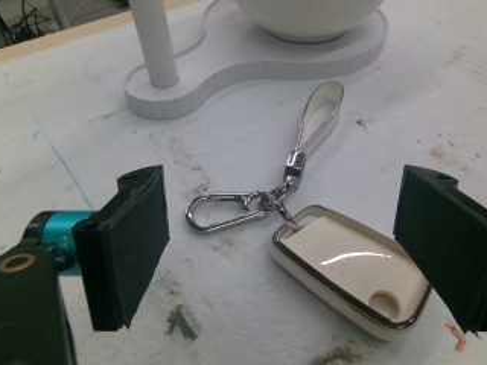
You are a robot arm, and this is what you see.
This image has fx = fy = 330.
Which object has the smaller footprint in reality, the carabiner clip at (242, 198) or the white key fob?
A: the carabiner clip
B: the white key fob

A

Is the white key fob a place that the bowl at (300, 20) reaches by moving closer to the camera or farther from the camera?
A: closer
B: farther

A

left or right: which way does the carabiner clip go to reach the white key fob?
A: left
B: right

B

